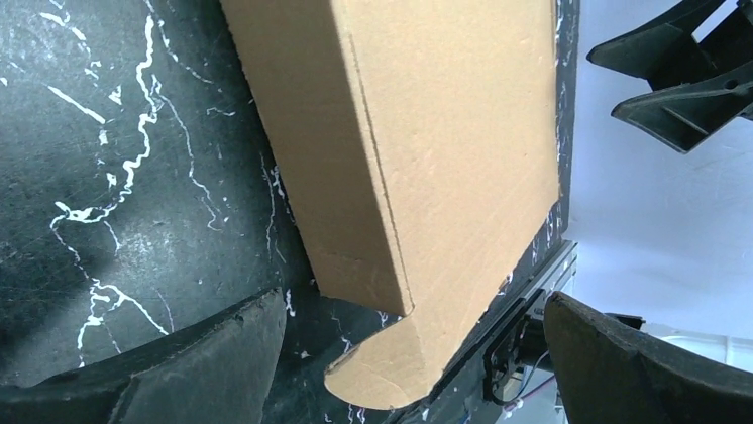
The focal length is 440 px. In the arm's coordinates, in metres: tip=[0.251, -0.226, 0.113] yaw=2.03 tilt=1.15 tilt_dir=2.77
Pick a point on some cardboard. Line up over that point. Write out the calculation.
Cardboard: pixel (402, 86)
Where the gripper would land: (229, 260)
Error right in the picture ≈ 0.047 m
Error up in the picture ≈ 0.077 m
Picture right, in the arm's axes = (cos(yaw), sin(yaw)) = (cos(2.03), sin(2.03)) = (-0.443, 0.896)
Picture up, in the arm's axes = (-sin(yaw), cos(yaw)) = (-0.896, -0.443)
Move = error right * picture right + error up * picture up = 0.047 * (-0.443, 0.896) + 0.077 * (-0.896, -0.443) = (-0.090, 0.008) m
New position = tip + move = (0.251, -0.226) + (-0.090, 0.008) = (0.161, -0.218) m
Distance to move = sqrt((-0.090)^2 + 0.008^2) = 0.090 m
Lined up before moving (within 0.02 m)? 0.090 >= 0.02, so no
